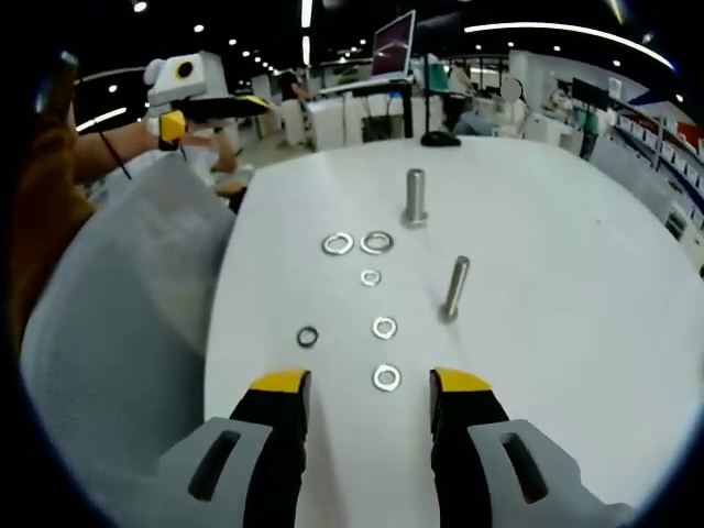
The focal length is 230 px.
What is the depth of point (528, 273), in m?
0.191
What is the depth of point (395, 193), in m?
0.324
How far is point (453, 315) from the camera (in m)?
0.168
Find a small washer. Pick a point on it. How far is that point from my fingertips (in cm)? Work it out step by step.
Where the fingertips would meet: pixel (366, 375), depth ≈ 12.5 cm
Small washer: pixel (377, 235), depth ≈ 25.4 cm
Ahead = object depth - fingertip depth = 25.4 - 12.5 = 12.9 cm
Right of the fingertips ≈ 1.6 cm
Down from the fingertips ≈ -9.8 cm
Distance = sqrt(ahead^2 + right^2 + down^2) = sqrt(12.9^2 + 1.6^2 + (-9.8)^2) = 16.3 cm
